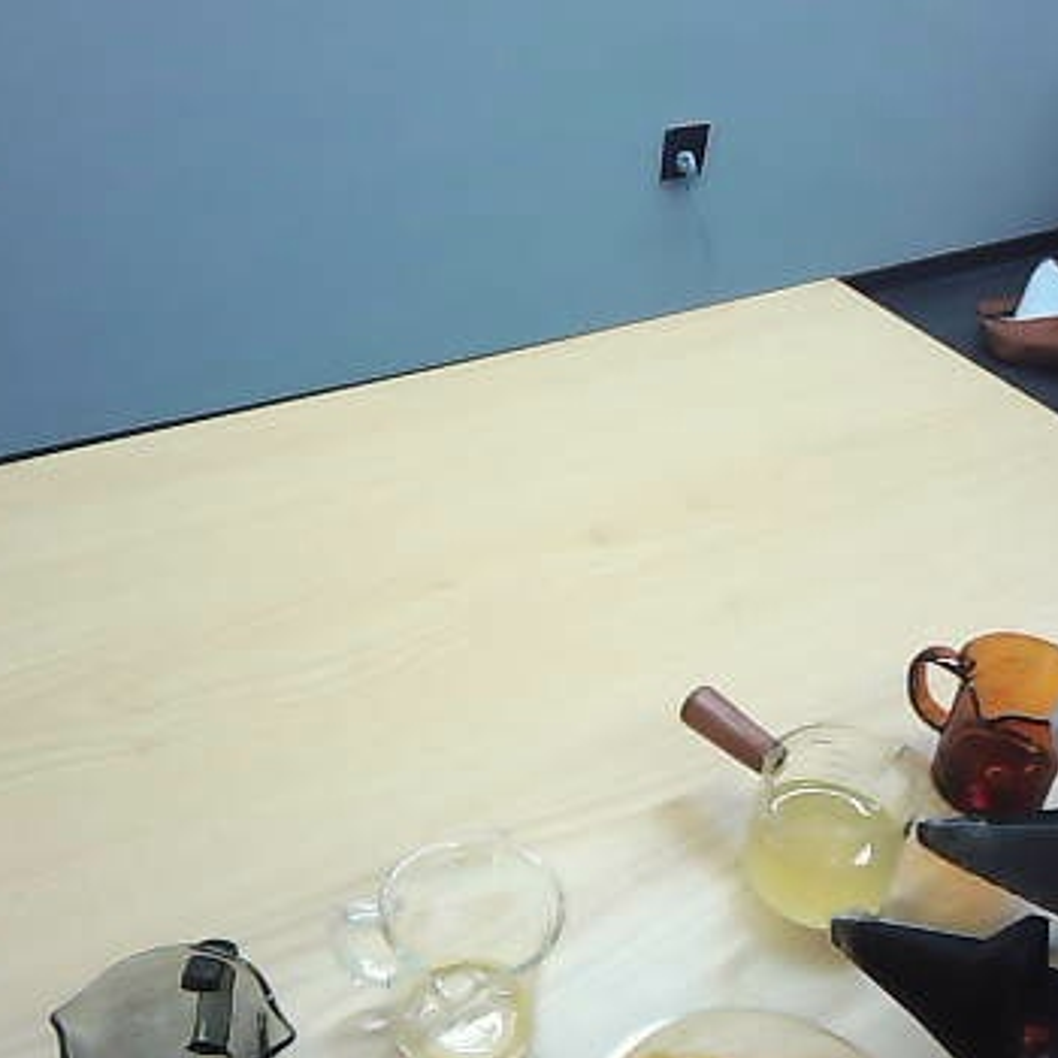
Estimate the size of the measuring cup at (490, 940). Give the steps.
True size: about 7.9 cm
Edge pixels: (389, 1006), (562, 895)
Size in pixels = sqrt((562 - 389)^2 + (1006 - 895)^2) = 206 px
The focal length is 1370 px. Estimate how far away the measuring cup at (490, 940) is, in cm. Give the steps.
Distance = focal length * true size / size in pixels = 1370 * 7.9 / 206 = 52.5 cm
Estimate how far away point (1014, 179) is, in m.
2.89
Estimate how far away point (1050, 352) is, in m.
2.76
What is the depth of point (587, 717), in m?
0.61
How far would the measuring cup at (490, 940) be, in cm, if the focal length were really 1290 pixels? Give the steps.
Distance = focal length * true size / size in pixels = 1290 * 7.9 / 206 = 49.5 cm
